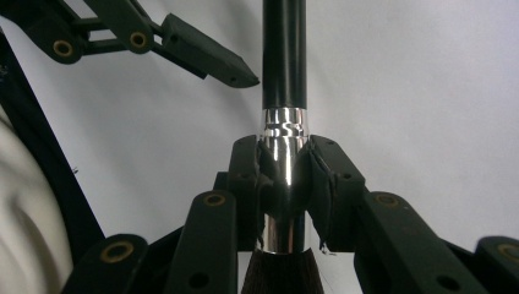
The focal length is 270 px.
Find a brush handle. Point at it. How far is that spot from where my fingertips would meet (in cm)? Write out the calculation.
Where the fingertips would meet: at (280, 162), depth: about 11.2 cm
Brush handle: at (293, 87), depth: about 8.3 cm
Ahead = object depth - fingertip depth = 8.3 - 11.2 = -2.9 cm
Right of the fingertips: about 0.2 cm
Down from the fingertips: about -2.5 cm
Total distance = sqrt(ahead^2 + right^2 + down^2) = sqrt((-2.9)^2 + 0.2^2 + (-2.5)^2) = 3.8 cm
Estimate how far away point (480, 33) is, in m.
0.148
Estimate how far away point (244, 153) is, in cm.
8.7
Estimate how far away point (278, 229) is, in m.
0.082
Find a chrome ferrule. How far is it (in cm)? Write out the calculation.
Position in the image: (283, 137)
Opposite edges: (283, 253), (285, 108)
Apparent span = sqrt((285 - 283)^2 + (253 - 108)^2) = 145 px
Real span: about 4.4 cm
Distance = focal length * real span / apparent span = 270 * 4.4 / 145 = 8.2 cm
